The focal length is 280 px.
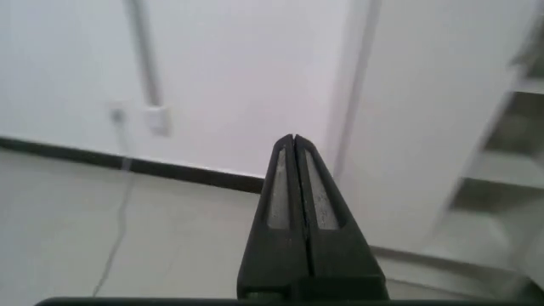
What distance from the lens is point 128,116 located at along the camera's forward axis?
940mm

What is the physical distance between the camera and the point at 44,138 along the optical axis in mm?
1072

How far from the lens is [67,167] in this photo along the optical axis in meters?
1.072

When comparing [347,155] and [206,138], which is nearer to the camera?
[347,155]

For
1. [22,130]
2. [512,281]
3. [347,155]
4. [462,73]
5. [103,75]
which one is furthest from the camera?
[22,130]

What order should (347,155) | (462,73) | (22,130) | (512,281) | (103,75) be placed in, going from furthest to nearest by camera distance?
(22,130) > (103,75) > (512,281) > (347,155) > (462,73)

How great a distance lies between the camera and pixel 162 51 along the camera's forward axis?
80.3cm

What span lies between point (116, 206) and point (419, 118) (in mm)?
944

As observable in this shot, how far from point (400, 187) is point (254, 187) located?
1.679ft

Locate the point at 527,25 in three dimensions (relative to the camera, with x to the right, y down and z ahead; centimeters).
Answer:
(37.4, -18.9, 39.8)

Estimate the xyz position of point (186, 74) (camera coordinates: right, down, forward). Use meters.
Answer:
(-0.247, -0.242, 0.824)

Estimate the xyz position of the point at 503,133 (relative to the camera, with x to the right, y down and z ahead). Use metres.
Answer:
(0.632, -0.061, 0.738)

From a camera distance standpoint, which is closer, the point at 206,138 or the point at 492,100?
the point at 492,100

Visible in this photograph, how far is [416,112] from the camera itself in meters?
0.492

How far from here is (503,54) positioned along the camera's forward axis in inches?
16.61

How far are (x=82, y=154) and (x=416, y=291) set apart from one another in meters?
1.235

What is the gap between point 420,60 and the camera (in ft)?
1.459

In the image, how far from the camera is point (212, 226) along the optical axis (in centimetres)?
89.2

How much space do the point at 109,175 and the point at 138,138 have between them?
8.11 inches

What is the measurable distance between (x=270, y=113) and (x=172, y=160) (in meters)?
0.416

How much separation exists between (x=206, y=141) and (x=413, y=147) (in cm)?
63.5

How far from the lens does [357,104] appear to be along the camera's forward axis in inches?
19.73

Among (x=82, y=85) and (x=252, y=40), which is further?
(x=82, y=85)
